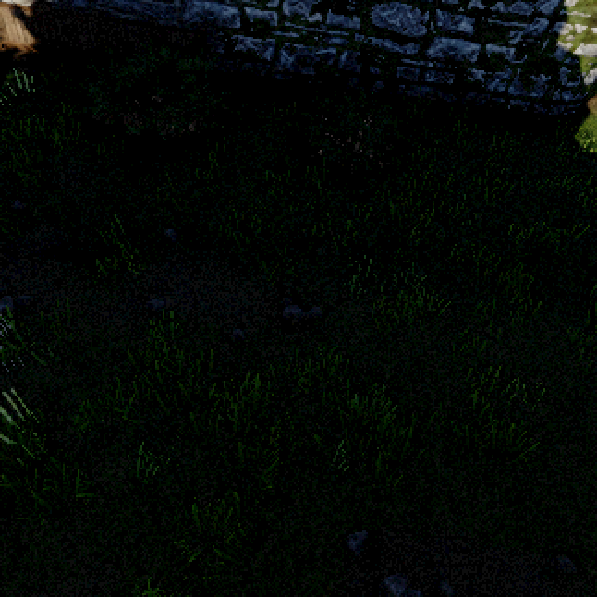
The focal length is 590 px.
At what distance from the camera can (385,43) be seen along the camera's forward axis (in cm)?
1161

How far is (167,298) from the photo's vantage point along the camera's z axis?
916 cm

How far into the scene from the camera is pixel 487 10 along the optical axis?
10823mm

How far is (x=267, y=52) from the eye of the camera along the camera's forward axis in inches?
471
